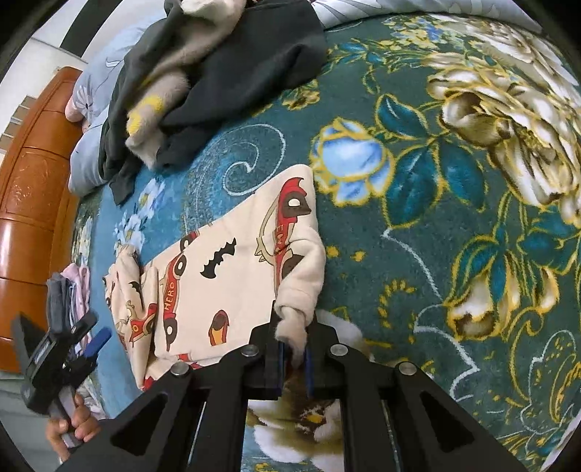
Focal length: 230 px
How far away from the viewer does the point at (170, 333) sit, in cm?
19 cm

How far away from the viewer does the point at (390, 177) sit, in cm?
15 cm

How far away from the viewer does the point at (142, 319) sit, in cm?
22 cm

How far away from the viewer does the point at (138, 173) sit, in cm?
37 cm

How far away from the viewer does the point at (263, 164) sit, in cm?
21 cm

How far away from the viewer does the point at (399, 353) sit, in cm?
12 cm

